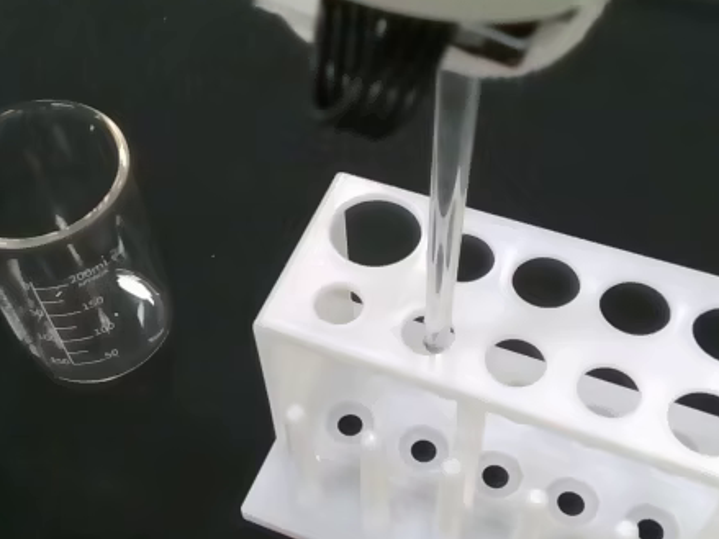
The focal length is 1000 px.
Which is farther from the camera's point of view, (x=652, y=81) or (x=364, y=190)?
(x=652, y=81)

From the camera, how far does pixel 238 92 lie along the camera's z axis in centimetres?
51.6

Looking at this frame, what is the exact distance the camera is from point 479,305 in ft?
1.064

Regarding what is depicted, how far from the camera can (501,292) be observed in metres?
0.327

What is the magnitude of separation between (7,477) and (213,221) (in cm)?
14.6

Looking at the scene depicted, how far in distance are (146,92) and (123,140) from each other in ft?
0.551

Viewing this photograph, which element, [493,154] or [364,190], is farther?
[493,154]

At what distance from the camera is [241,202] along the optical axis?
1.548 feet

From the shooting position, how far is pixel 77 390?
1.355ft

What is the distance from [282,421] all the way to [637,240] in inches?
7.28

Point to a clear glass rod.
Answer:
(444, 212)

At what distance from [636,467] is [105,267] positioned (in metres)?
0.211

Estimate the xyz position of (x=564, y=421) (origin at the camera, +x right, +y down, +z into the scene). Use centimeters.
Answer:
(6.1, 4.5, 29.8)

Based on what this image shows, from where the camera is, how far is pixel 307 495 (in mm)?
370

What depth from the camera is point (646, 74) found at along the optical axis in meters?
0.513

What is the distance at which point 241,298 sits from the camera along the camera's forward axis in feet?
1.438

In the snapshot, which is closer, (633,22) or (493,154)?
(493,154)

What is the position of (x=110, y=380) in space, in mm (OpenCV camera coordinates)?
(-104, 47, 415)

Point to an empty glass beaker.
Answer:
(49,241)

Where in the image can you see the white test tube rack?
[580,457]
